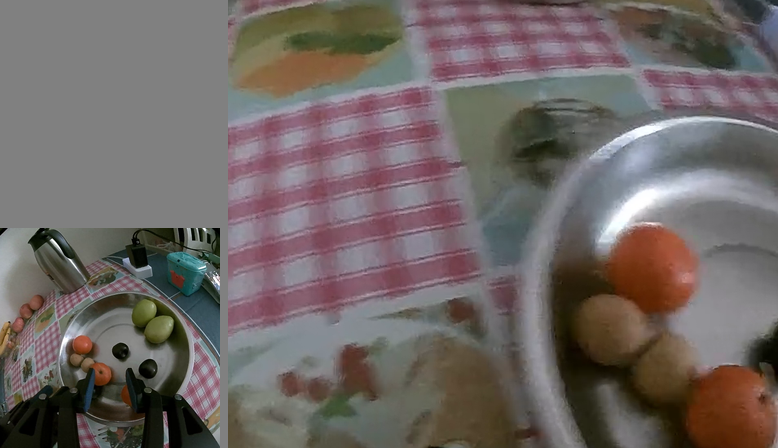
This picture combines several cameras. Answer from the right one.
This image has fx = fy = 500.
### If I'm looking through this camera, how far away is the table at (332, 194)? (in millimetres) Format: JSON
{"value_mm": 217}

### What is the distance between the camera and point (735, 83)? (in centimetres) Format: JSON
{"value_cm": 30.4}

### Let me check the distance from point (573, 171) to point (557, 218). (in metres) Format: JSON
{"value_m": 0.023}

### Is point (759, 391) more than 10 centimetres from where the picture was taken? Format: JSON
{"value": true}

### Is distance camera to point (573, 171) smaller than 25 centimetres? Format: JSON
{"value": true}

